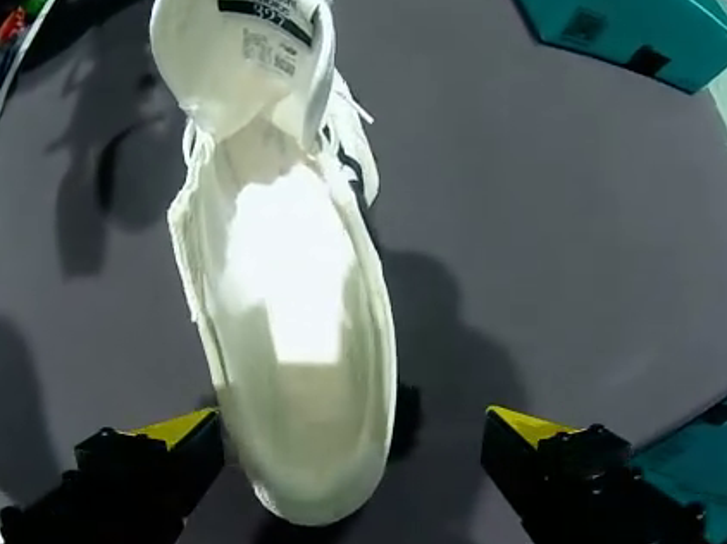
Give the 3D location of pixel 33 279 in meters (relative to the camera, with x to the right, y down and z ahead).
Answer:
(-0.274, 0.003, 0.212)

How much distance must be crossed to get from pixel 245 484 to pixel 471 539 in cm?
16.7

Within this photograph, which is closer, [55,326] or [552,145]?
[55,326]

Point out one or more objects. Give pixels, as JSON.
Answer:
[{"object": "empty shoe", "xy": [286, 286]}]

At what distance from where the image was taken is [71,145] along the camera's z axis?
0.770 ft

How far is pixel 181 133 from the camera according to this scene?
0.794ft

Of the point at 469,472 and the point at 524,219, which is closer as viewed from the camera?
the point at 469,472

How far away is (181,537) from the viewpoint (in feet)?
0.622

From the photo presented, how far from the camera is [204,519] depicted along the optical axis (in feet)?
0.638

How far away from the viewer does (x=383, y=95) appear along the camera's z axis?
260mm

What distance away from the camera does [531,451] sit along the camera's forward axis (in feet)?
0.264

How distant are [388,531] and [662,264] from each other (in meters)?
0.326

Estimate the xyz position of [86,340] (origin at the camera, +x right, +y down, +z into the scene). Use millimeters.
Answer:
(-203, 48, 209)

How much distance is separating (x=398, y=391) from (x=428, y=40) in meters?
0.289

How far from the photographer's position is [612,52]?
0.280 m

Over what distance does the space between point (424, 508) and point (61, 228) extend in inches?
13.83

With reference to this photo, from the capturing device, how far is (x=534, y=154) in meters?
0.262
